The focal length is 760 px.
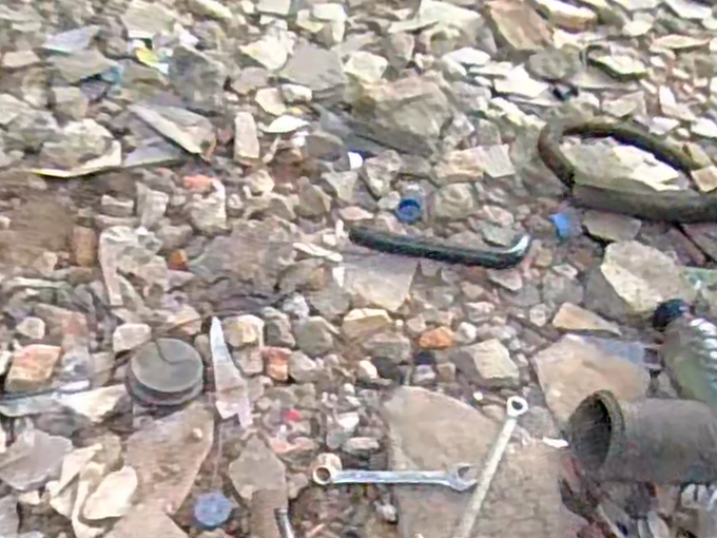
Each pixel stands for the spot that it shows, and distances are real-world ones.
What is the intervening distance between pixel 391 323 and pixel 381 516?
0.217m

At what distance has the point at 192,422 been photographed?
0.711 meters

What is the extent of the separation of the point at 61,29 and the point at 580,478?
0.900 meters

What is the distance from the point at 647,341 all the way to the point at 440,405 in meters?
0.247

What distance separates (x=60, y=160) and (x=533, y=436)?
2.046 feet

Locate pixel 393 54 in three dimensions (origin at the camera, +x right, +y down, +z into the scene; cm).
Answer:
(5.1, -30.9, 108.9)

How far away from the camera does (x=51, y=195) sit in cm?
87.7

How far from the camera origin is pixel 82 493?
639 millimetres

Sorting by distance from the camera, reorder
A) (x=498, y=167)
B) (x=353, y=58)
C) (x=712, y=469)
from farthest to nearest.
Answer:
(x=353, y=58), (x=498, y=167), (x=712, y=469)

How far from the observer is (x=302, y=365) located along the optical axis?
0.765 m

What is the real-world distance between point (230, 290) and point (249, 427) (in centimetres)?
16.3

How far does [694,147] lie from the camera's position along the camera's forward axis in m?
1.001

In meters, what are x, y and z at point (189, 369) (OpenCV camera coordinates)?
(-0.162, 0.096, 0.722)

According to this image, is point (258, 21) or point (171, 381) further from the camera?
point (258, 21)

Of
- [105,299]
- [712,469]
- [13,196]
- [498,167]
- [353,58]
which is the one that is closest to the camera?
[712,469]

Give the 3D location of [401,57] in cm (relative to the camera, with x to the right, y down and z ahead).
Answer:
(6.1, -30.3, 108.2)

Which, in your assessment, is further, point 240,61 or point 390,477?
point 240,61

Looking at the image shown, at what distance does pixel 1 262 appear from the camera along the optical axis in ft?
2.634

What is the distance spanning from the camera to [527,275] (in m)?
0.870

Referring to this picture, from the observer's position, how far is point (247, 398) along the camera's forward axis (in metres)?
0.727

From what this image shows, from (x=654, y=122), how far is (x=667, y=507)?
1.792ft

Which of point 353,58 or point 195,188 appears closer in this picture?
point 195,188

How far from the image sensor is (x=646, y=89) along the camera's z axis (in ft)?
3.533
